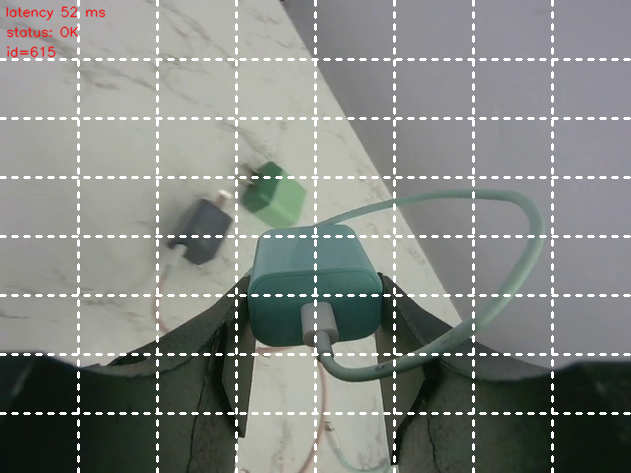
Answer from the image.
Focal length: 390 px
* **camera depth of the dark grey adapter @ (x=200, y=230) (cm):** 25.6
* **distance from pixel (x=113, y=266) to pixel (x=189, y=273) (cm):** 5.0
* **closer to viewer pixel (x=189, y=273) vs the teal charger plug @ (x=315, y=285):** teal charger plug @ (x=315, y=285)
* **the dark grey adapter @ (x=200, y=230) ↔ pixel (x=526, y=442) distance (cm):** 23.7
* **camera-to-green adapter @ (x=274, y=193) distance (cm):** 31.3
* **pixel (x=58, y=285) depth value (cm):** 21.4
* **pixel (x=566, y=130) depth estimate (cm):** 42.5
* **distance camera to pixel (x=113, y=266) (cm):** 23.7
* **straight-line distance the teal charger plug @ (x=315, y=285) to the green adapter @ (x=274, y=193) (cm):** 20.3
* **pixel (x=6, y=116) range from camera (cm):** 21.9
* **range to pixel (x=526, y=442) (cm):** 4.5
